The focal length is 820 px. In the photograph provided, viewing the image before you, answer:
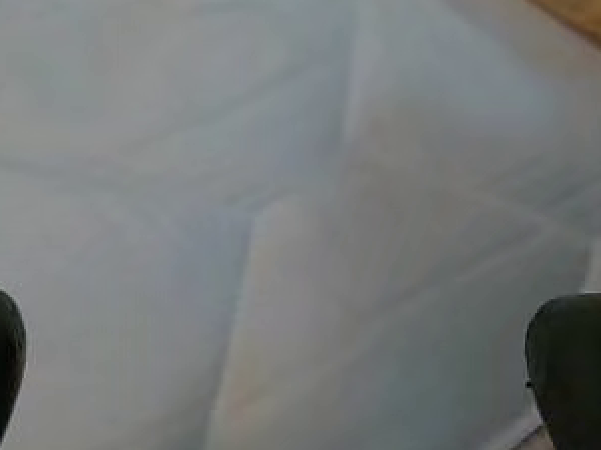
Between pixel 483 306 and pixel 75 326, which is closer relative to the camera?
pixel 75 326

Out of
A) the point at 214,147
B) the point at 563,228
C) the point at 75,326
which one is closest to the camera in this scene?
the point at 75,326

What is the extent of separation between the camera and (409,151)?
0.828 ft

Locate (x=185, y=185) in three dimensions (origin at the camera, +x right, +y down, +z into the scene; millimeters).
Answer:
(-32, -11, 226)

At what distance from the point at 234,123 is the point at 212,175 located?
0.062 ft

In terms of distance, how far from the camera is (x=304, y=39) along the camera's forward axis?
259mm

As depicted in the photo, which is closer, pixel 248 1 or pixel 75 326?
pixel 75 326

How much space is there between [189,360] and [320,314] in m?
0.04

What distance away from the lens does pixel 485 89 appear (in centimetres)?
26.6

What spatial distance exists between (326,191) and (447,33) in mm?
72

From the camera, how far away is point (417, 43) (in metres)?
0.27

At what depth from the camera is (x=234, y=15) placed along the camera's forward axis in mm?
258

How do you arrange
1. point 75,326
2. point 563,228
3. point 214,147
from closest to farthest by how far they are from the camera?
point 75,326 → point 214,147 → point 563,228

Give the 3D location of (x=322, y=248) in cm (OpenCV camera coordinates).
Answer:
(0.6, 0.7, 23.3)

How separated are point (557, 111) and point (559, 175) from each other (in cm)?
2.1

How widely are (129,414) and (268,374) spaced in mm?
39

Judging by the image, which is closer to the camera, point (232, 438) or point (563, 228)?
point (232, 438)

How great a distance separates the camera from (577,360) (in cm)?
9.7

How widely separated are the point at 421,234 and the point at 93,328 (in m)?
0.10

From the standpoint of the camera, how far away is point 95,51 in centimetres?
24.2

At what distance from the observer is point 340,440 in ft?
0.75

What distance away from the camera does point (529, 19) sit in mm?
277

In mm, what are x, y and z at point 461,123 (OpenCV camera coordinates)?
(49, -31, 260)
